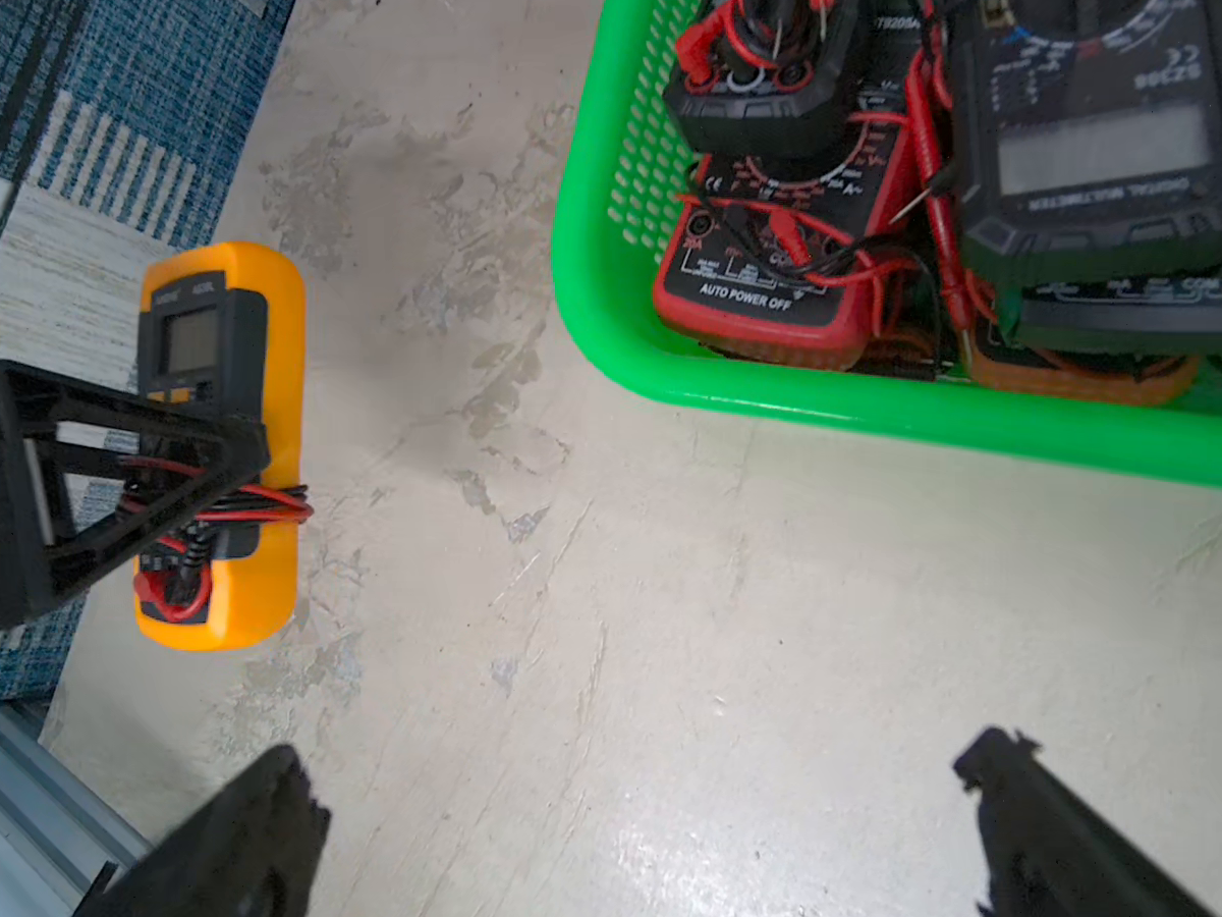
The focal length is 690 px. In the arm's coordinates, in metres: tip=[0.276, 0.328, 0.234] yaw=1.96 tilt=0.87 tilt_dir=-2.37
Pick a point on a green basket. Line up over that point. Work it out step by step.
Green basket: at (1052, 427)
Where the gripper would land: (859, 698)
Gap right in the image ≈ 0.072 m
Gap up in the image ≈ 0.073 m
Image right, in the arm's axes = (cos(yaw), sin(yaw)) = (cos(1.96), sin(1.96)) = (-0.379, 0.925)
Image up, in the arm's axes = (-sin(yaw), cos(yaw)) = (-0.925, -0.379)
Move = gap right * image right + gap up * image up = 0.072 * (-0.379, 0.925) + 0.073 * (-0.925, -0.379) = (-0.095, 0.039) m
Target = tip + move = (0.276, 0.328) + (-0.095, 0.039) = (0.181, 0.367) m
Length of the move = sqrt((-0.095)^2 + 0.039^2) = 0.103 m
Lined up before moving (within 0.02 m)? 0.103 >= 0.02, so no
